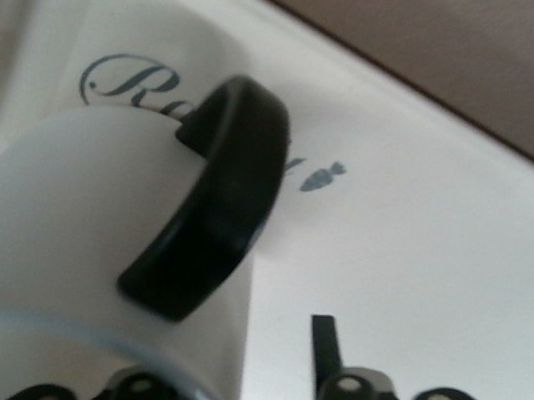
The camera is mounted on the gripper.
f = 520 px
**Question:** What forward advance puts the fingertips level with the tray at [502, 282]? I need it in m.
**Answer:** The tray at [502, 282]: 0.037 meters.

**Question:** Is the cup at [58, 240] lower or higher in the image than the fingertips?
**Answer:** The cup at [58, 240] is higher in the image.

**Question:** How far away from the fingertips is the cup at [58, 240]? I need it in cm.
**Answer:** About 8.5 centimeters from the cup at [58, 240].

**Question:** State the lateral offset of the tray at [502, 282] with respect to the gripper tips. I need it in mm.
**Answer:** About 92 millimeters to the right.

